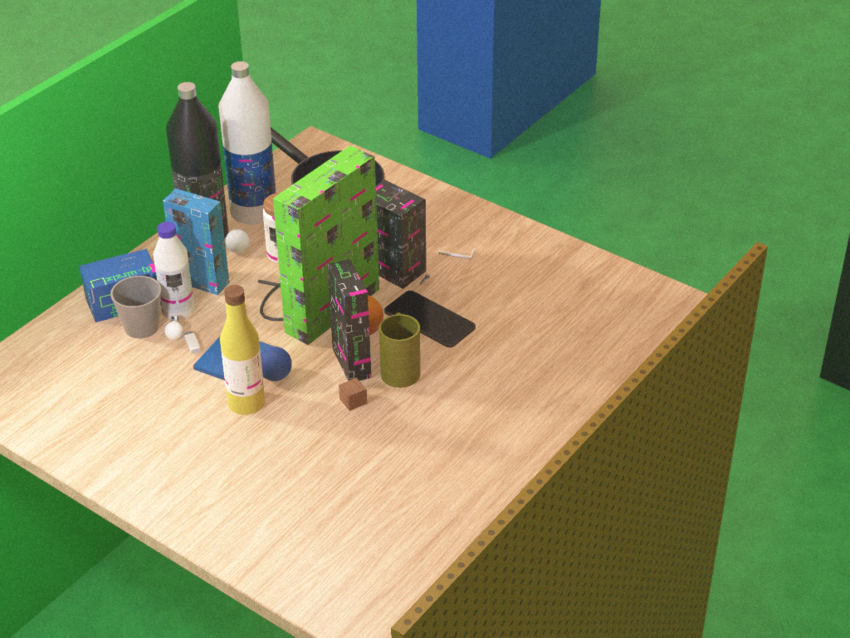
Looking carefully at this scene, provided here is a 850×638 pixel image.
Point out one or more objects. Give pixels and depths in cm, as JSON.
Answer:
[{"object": "block", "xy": [353, 394], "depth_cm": 248.7}, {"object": "cup", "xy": [138, 305], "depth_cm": 267.2}]

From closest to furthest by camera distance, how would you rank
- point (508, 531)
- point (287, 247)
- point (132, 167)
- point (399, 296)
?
point (508, 531) < point (287, 247) < point (399, 296) < point (132, 167)

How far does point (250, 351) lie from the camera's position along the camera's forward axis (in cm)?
242.1

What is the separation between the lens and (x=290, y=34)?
17.005ft

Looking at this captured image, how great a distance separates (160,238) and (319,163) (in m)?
0.423

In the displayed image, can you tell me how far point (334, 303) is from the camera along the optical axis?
2.521 metres

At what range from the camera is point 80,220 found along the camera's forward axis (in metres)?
2.963

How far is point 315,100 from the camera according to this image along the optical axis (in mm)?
4871

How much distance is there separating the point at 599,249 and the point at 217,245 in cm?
68.5

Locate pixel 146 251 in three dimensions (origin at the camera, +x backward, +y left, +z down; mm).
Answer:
(-2705, 482, -117)

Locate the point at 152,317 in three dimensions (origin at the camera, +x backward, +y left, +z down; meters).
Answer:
(-2.621, 0.457, -0.002)

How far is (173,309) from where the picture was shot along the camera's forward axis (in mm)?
2665

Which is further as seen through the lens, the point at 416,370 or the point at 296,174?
the point at 296,174

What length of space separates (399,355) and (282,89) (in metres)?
2.580

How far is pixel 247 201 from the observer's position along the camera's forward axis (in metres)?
2.852

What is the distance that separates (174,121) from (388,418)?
2.138ft

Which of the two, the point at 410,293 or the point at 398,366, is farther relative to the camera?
the point at 410,293

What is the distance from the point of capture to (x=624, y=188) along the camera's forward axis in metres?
4.503
